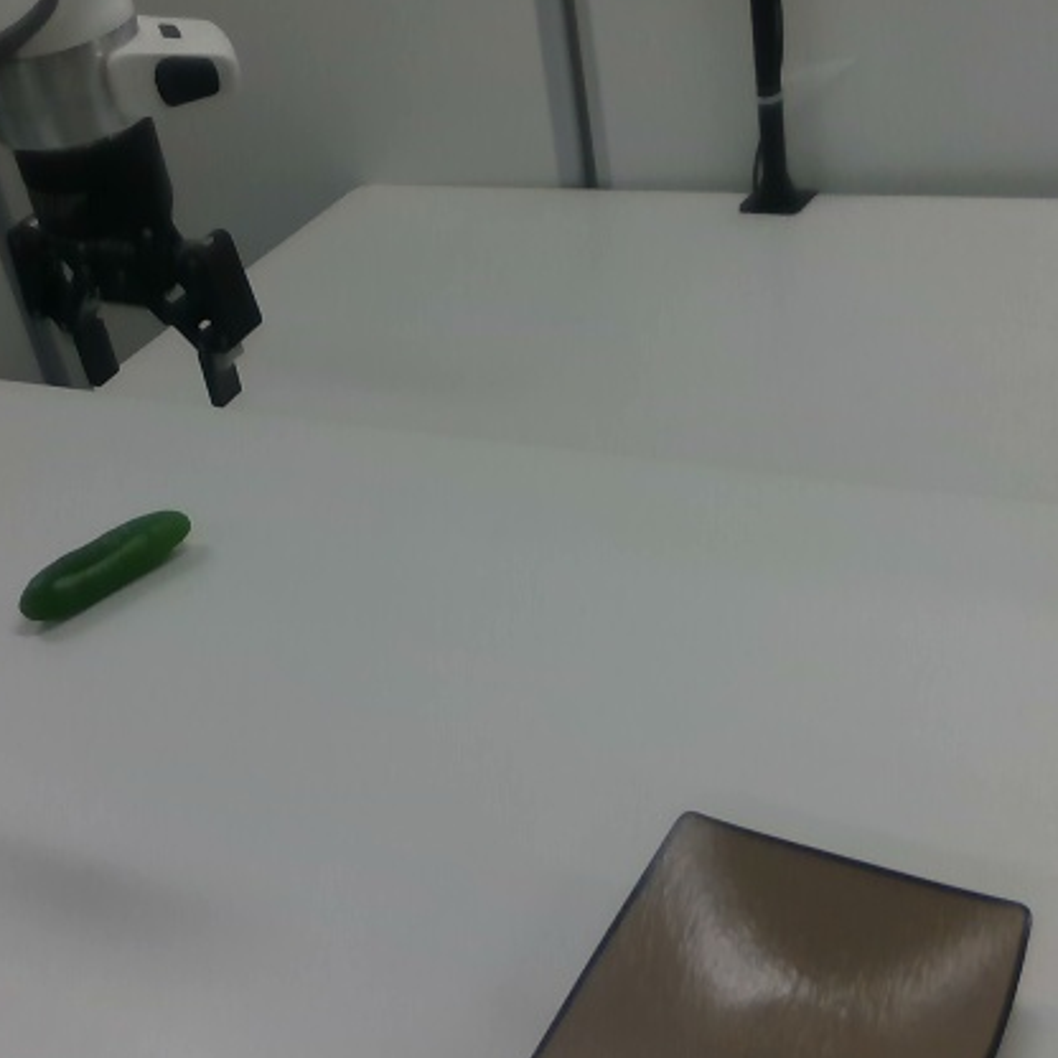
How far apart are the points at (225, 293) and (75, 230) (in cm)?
8.5
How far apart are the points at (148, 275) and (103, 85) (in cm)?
11.3
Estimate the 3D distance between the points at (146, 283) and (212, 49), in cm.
13.3
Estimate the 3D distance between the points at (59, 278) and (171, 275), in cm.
10.3
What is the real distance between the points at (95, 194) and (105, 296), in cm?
8.4
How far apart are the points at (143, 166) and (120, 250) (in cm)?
5.4
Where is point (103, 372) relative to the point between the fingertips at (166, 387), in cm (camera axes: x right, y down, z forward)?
-4.1, -1.0, 1.4
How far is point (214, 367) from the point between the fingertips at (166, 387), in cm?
5.6
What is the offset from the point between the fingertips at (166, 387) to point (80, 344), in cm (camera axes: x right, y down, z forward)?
-5.0, -2.5, -0.5
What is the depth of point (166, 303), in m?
0.850
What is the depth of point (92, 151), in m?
0.814
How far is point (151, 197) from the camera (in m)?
0.824
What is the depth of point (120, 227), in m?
0.818
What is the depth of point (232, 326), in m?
0.845
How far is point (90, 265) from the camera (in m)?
0.856
